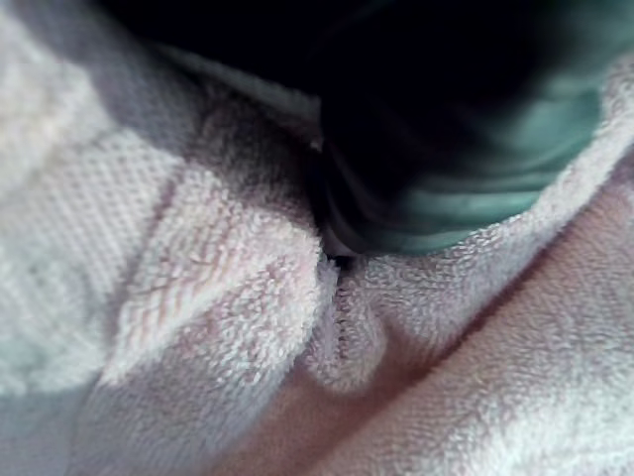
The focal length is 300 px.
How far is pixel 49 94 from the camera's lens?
8.0 cm

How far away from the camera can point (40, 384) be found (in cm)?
9.1

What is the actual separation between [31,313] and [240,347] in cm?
6.3

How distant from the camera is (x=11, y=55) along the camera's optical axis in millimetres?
75

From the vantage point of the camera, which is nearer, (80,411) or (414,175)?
(414,175)

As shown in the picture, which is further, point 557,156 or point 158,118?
point 158,118

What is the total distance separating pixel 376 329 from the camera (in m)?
0.084

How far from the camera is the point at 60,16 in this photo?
7.8 centimetres

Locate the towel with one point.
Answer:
(219, 297)

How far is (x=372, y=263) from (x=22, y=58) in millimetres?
106

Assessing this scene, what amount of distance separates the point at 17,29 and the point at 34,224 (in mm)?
50

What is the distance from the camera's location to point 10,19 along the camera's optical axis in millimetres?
73

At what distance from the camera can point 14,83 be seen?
3.00 inches

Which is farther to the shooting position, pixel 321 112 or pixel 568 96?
pixel 321 112

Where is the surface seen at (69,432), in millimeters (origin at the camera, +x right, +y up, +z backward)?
(-79, -57, -93)

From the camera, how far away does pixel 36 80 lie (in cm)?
7.8

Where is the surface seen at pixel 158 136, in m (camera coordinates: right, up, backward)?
(-0.047, 0.032, -0.085)

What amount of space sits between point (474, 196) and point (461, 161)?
1.4 centimetres
